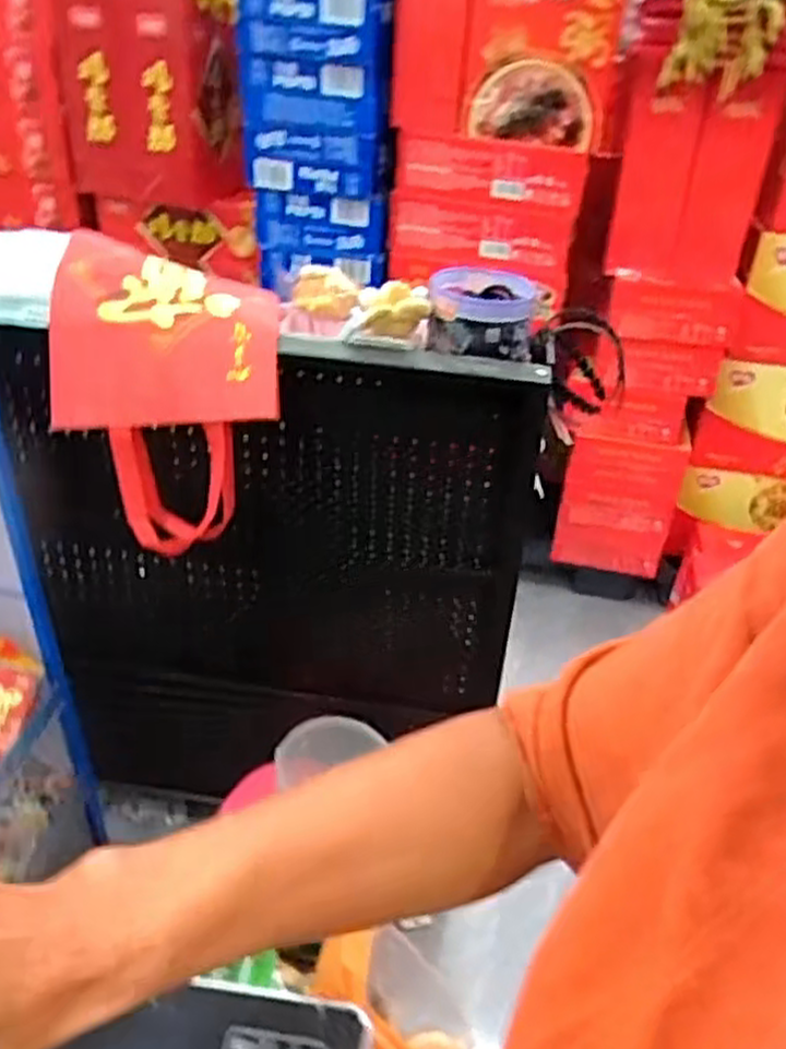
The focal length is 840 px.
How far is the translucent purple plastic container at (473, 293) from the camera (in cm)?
106.2
